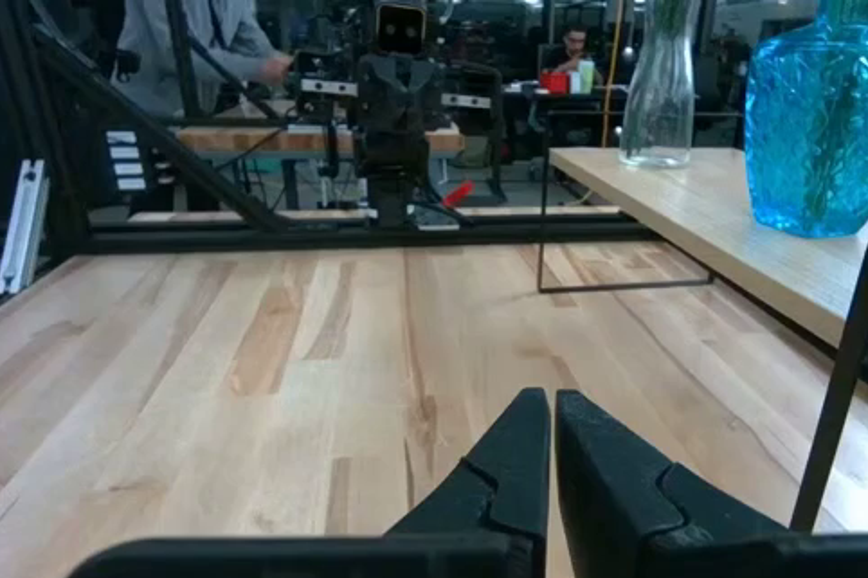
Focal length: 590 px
[request] How far must the jaws travel forward to reach the level of the vase located at (845, 81)? No need to be exact. Write numbers in words.
[reply] nineteen centimetres
[request] Which vertical way does the arm shift, in its camera's picture, to aim straight at the vase located at (845, 81)?
[reply] up
[request] The vase located at (845, 81) is to the right of the end effector, true? Write 1 for yes and 0 for no.
[reply] 1
